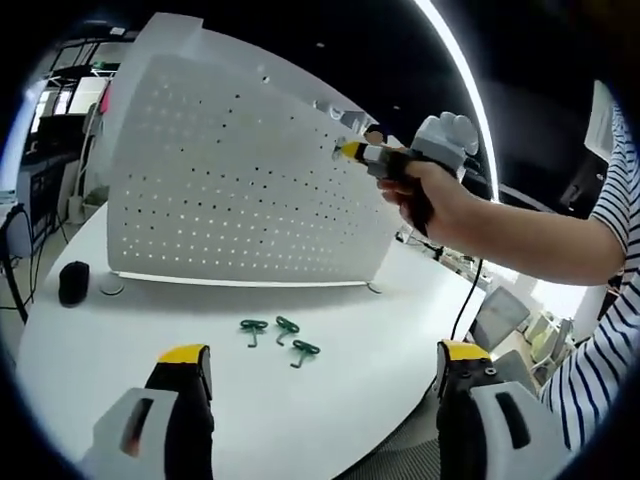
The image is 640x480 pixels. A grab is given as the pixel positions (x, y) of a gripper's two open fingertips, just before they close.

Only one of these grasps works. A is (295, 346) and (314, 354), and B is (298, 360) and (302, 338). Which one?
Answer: B

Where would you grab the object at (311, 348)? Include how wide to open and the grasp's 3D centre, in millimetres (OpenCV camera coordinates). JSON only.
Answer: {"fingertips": [[288, 343], [321, 356]], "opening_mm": 57, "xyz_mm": [-27, 162, 305]}

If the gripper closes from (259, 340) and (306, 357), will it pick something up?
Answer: No

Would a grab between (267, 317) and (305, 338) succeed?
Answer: Yes

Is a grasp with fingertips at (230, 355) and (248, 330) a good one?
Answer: No

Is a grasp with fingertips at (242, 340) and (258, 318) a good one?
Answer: Yes

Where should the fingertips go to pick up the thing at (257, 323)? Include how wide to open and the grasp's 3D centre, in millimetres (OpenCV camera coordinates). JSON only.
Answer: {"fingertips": [[243, 316], [265, 343]], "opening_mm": 62, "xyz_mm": [-107, 130, 304]}

